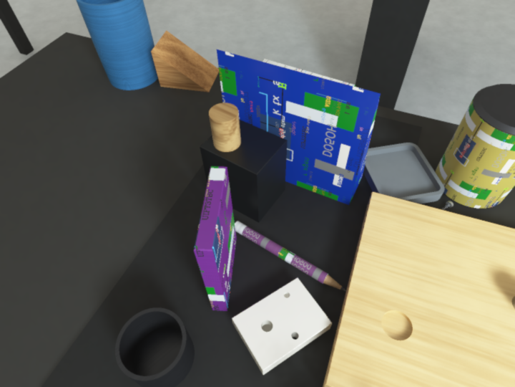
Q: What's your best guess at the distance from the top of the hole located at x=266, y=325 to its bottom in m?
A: 0.010
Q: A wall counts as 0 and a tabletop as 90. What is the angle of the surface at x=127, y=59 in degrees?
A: 1
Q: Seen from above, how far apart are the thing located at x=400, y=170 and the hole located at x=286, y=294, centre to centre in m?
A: 0.198
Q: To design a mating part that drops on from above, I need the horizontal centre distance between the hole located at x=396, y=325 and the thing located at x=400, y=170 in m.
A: 0.182
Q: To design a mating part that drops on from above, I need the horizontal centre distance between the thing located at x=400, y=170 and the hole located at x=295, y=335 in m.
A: 0.223
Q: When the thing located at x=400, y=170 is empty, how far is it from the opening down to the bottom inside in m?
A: 0.008
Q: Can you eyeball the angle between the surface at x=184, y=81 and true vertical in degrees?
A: 0
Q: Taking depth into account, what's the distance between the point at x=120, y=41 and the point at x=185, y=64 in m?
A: 0.091
